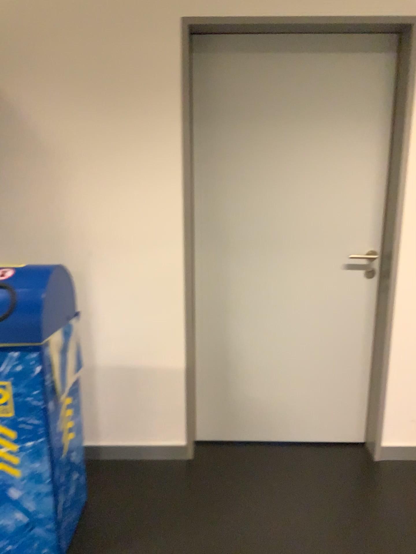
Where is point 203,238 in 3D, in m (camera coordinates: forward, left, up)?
(2.22, 0.02, 0.16)

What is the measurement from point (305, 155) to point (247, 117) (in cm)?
32

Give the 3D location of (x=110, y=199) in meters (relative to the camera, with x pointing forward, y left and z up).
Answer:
(2.05, 0.43, 0.32)

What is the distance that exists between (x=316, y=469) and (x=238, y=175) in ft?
4.78

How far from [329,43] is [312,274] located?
1.03 metres

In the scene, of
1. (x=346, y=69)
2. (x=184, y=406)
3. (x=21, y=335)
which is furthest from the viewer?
(x=184, y=406)

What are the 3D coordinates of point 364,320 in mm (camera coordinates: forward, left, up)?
(2309, -779, -246)

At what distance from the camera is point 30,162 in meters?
2.02

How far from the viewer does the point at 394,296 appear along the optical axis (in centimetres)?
214

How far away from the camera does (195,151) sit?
2.13m

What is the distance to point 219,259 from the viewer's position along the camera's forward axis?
2244 millimetres

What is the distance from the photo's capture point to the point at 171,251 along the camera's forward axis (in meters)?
2.10

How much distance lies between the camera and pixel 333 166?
213 cm

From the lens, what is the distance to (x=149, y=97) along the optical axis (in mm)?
1950

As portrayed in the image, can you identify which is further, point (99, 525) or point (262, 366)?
point (262, 366)

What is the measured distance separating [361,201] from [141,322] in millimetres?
1178

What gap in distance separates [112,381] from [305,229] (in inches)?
46.4

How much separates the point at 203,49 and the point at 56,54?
620mm

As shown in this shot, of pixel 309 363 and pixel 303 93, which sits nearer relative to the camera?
pixel 303 93

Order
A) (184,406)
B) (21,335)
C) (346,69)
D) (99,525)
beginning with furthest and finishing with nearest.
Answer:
1. (184,406)
2. (346,69)
3. (99,525)
4. (21,335)

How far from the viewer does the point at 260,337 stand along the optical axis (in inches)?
91.7

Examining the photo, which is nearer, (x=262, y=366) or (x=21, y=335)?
(x=21, y=335)

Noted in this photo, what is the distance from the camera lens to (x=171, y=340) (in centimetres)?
219
